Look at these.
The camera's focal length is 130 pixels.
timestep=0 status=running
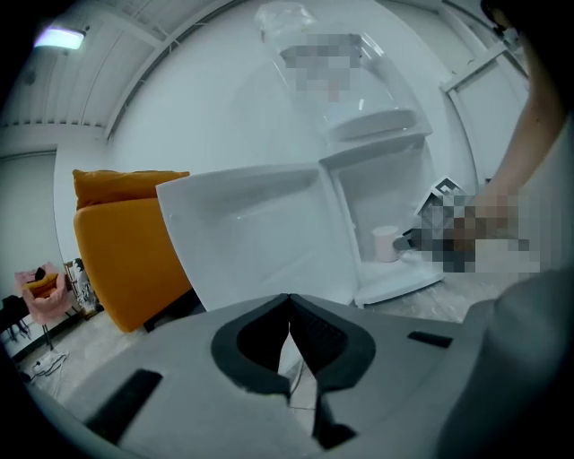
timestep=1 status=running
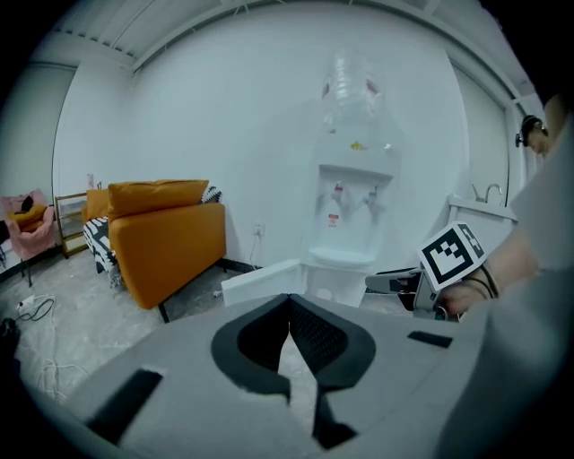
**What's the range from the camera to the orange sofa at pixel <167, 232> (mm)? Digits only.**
479

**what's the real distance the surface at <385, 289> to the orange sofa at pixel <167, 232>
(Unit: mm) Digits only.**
760

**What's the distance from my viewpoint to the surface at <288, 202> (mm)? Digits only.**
810

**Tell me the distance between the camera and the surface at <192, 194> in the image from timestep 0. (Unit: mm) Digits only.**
138

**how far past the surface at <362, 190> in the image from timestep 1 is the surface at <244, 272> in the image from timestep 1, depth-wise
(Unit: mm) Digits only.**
622

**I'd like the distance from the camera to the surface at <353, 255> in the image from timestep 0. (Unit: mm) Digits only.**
329

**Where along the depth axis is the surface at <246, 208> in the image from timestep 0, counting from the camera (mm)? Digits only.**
191

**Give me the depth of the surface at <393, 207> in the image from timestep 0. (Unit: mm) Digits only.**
401

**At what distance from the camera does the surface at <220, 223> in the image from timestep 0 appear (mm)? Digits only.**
163

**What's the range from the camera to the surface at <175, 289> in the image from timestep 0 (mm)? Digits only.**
389

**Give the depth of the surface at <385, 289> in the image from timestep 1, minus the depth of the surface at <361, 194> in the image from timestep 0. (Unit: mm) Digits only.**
-238

